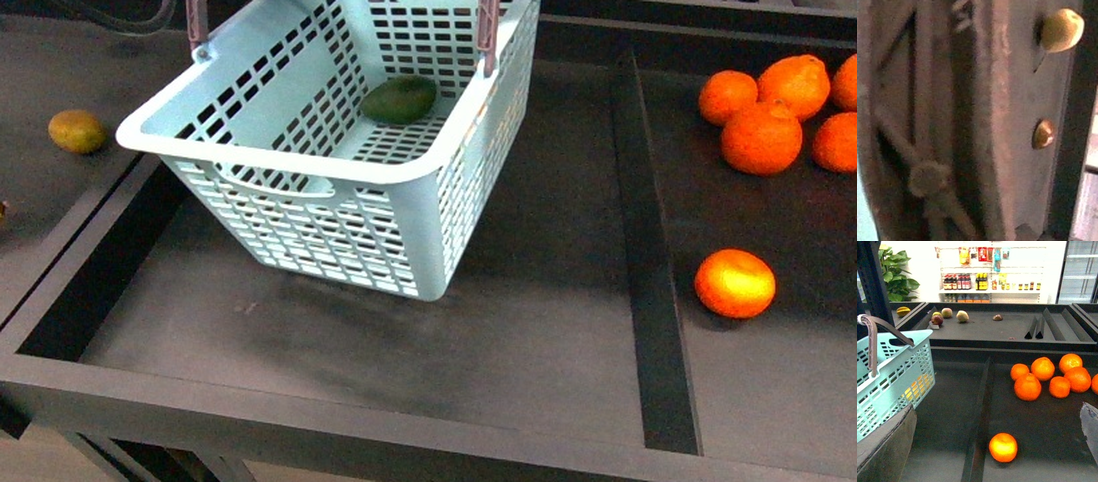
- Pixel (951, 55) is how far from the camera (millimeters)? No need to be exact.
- Its depth is about 75 mm.
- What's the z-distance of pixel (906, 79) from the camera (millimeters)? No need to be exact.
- Close to 75 mm.
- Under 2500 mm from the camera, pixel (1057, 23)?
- Yes
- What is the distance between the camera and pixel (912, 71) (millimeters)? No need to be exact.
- Maybe 75 mm.
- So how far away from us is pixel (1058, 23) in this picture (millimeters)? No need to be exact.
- Around 1047 mm.
